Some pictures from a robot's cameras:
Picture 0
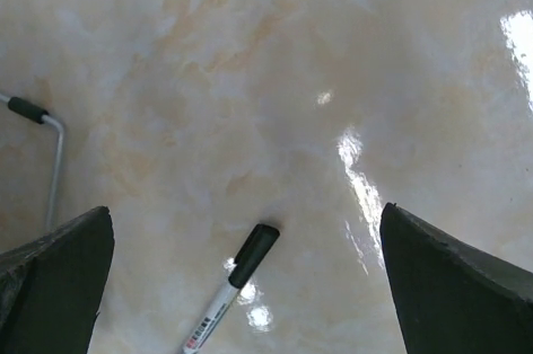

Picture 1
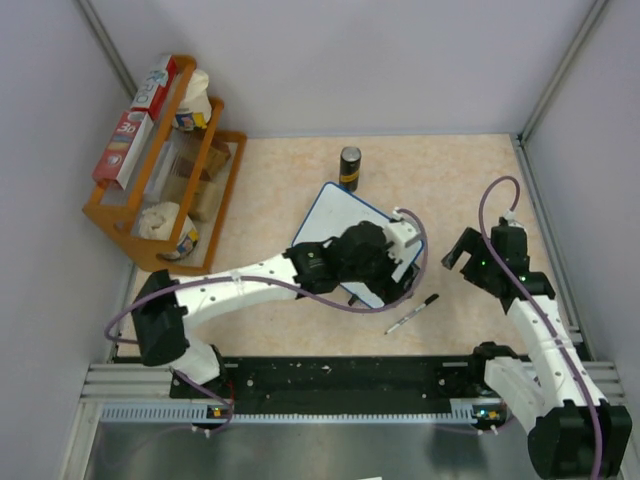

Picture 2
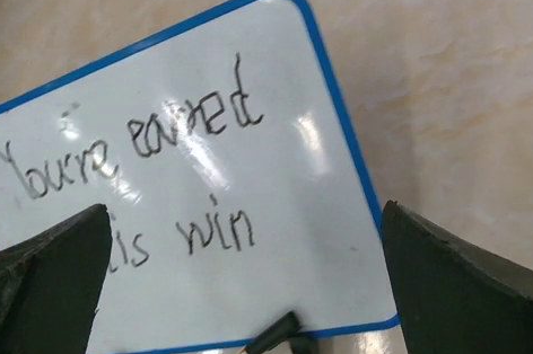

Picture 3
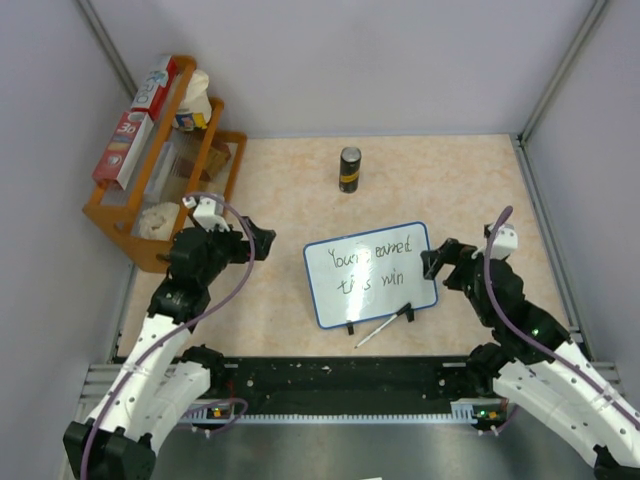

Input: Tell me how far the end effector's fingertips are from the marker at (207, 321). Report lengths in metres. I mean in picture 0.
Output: 0.155
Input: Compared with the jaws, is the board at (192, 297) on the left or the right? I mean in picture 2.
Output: left
